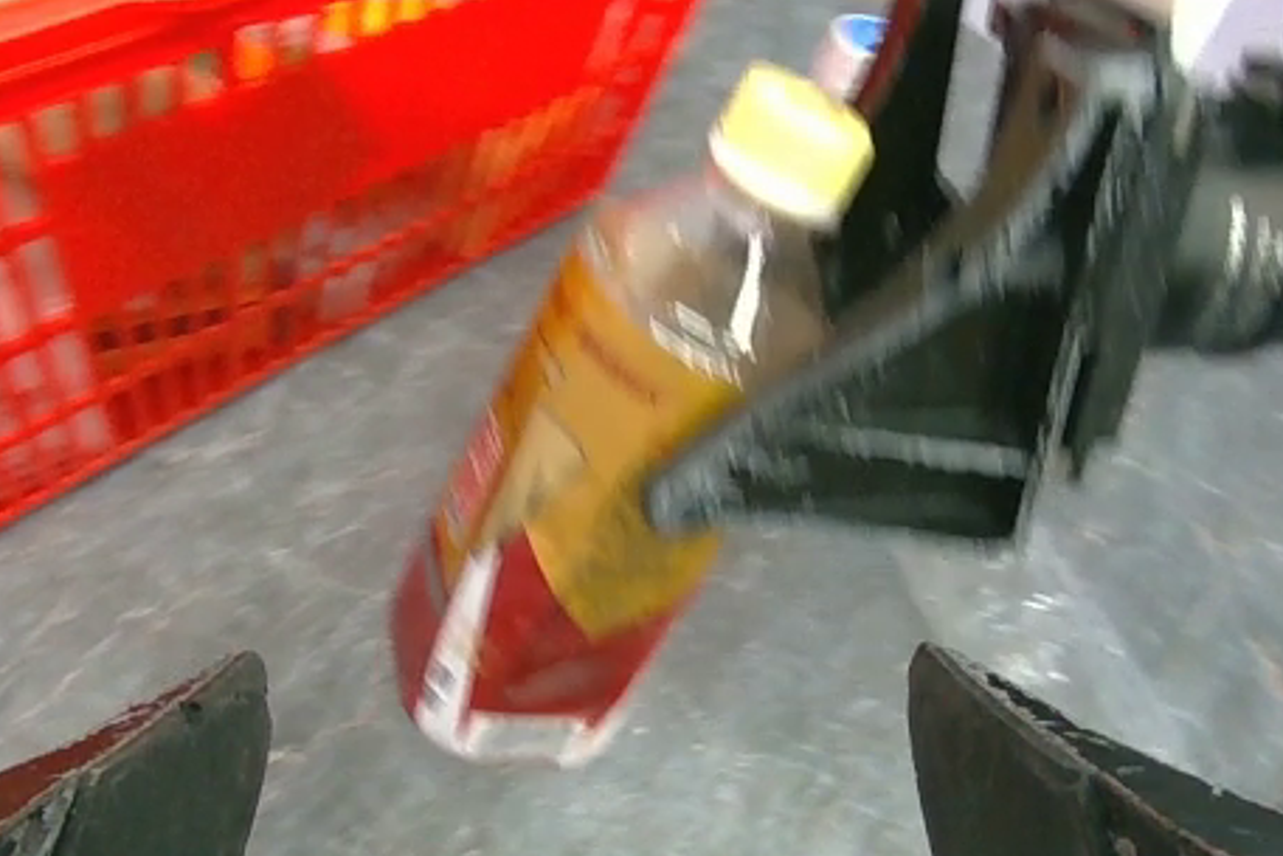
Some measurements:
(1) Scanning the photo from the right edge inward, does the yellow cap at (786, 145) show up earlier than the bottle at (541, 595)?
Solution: yes
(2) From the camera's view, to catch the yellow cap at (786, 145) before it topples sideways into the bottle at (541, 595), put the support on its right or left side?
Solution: left
